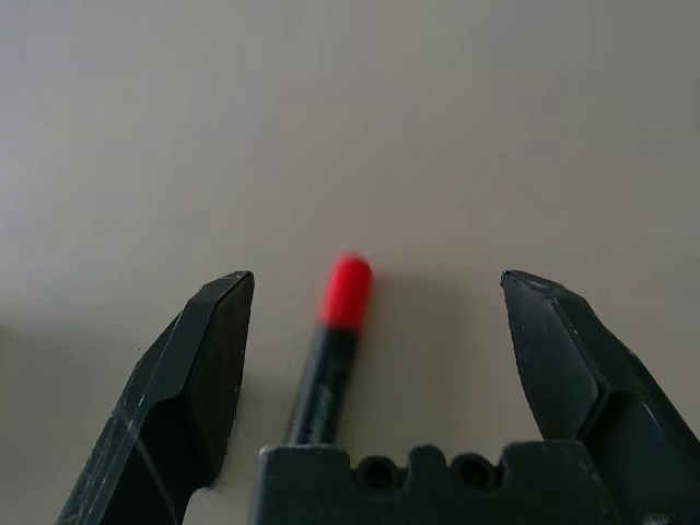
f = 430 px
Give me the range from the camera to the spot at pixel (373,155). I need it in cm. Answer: 22.8 centimetres, roughly.
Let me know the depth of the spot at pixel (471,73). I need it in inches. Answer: Somewhere near 9.6 inches.
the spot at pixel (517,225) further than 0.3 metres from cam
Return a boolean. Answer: False
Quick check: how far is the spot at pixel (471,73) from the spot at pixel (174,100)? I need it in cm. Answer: Looks like 18.2 centimetres.
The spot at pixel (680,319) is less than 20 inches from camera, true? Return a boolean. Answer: True
